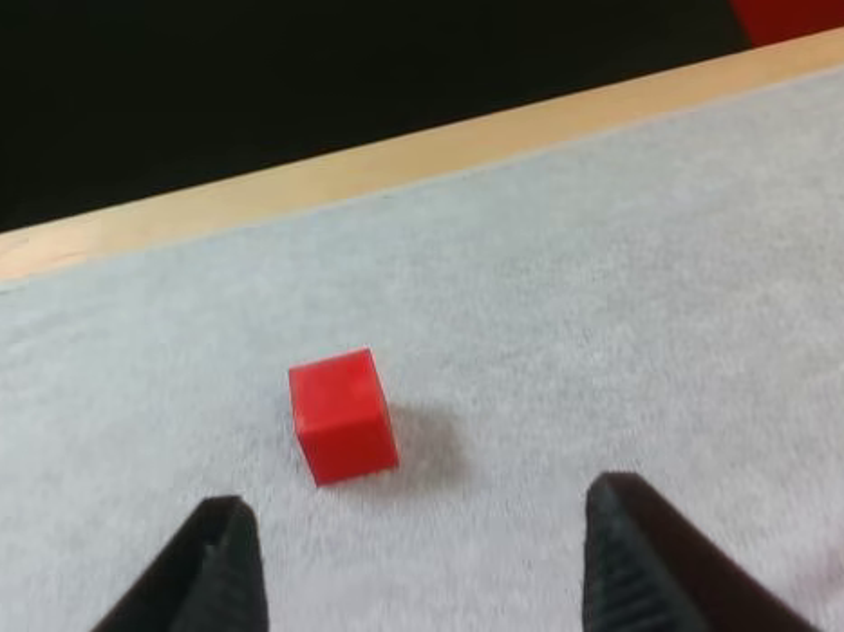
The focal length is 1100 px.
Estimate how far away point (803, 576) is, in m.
0.418
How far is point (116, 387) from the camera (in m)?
0.544
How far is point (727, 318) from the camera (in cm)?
51.4
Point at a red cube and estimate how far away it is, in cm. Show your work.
Pixel: (340, 416)
Opposite edges: (324, 358), (356, 476)
Size in the image = sqrt((356 - 324)^2 + (476 - 358)^2) = 122 px
True size: about 5.3 cm
Distance from the camera = focal length * true size / size in the image = 1100 * 5.3 / 122 = 47.8 cm
